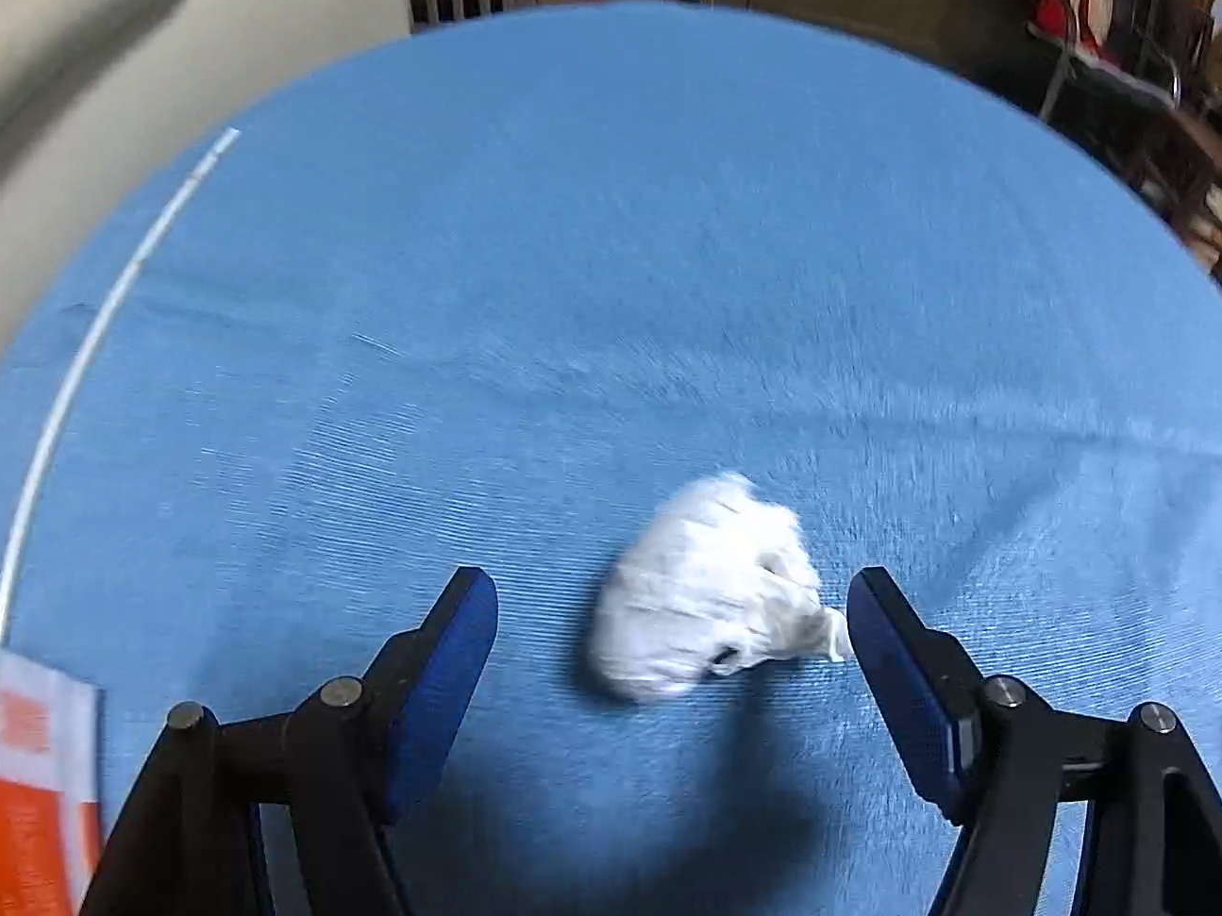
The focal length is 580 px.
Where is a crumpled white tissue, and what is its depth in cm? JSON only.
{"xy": [712, 604], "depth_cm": 12.3}
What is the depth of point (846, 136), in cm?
29.6
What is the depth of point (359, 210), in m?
0.24
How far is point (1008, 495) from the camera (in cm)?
17.2
